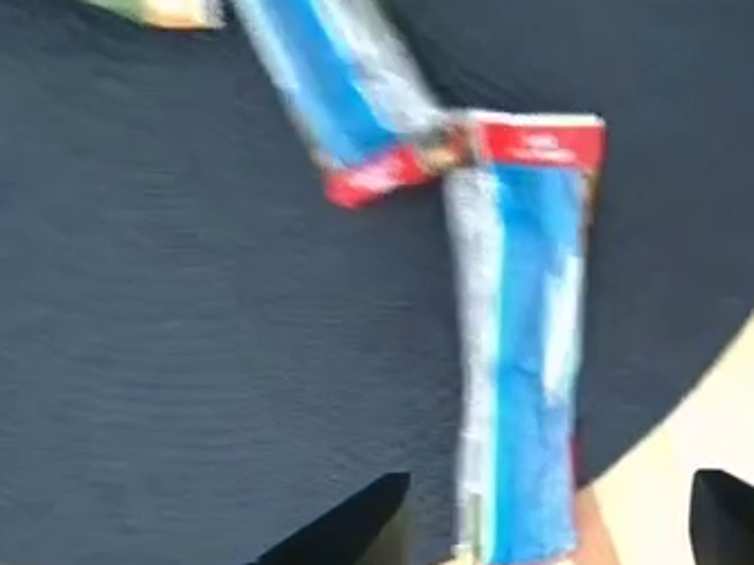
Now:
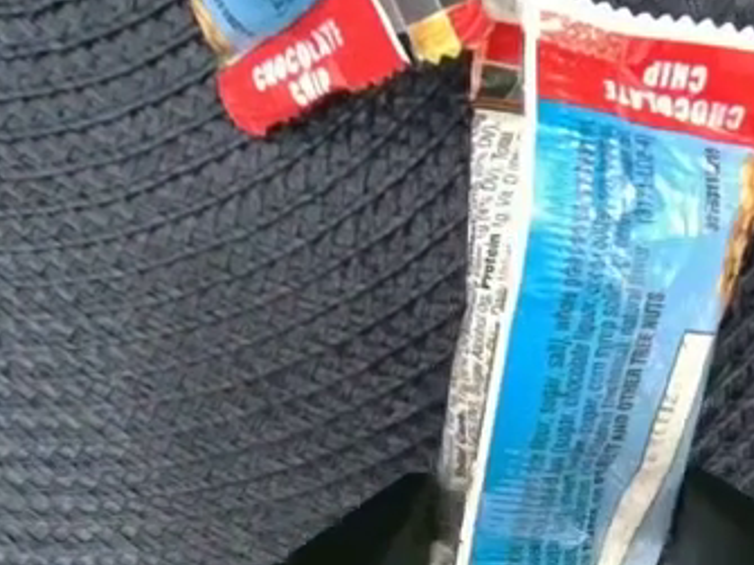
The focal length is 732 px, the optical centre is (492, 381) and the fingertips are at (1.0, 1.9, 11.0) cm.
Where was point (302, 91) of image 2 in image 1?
[376, 187]
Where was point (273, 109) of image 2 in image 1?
[362, 196]
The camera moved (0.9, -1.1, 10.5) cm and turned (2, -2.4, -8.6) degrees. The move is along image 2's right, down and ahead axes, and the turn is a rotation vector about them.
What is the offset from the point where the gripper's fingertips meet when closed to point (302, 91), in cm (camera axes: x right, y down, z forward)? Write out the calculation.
Match in image 1: (376, 187)
Lens distortion: small
Without the rotation = (376, 187) rotated by (-2, 2.4, 8.6) degrees = (436, 202)
Disparity in x = 436 - 302 = 134 px
Pixels from centre = 436 - 492 = -56 px
Depth = (focal length × move right - pixels from centre × move ahead) / disparity = (732 × 0.9 - (-56) × 10.5) / 134 = (658.8 - (-588)) / 134 = 1246.8 / 134 = 9.3 cm
Right of the camera = (x - centre x) × depth / focal length = (302 - 492) × 9.3 / 732 = -2.4 cm
Down from the camera = (y - centre y) × depth / focal length = (91 - 381) × 9.3 / 732 = -3.7 cm
Offset = (right, down, depth) - fingertips = (-2.4, -3.7, 9.3) - (1.0, 1.9, 11.0) = (-3.4, -5.6, -1.7) cm
If I closed now, would that point be between the fingertips? no
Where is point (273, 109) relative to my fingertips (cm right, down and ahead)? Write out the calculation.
Match in image 1: (362, 196)
Lens distortion: small
Without the rotation = (362, 196) rotated by (-2, 2.4, 8.6) degrees = (421, 209)
Disparity in x = 421 - 273 = 148 px
Pixels from centre = 421 - 492 = -71 px
Depth = (focal length × move right - pixels from centre × move ahead) / disparity = (732 × 0.9 - (-71) × 10.5) / 148 = (658.8 - (-745.5)) / 148 = 1404.3 / 148 = 9.5 cm
Right of the camera = (x - centre x) × depth / focal length = (273 - 492) × 9.5 / 732 = -2.8 cm
Down from the camera = (y - centre y) × depth / focal length = (109 - 381) × 9.5 / 732 = -3.5 cm
Offset = (right, down, depth) - fingertips = (-2.8, -3.5, 9.5) - (1.0, 1.9, 11.0) = (-3.8, -5.4, -1.5) cm
If I closed now, would that point be between the fingertips? no
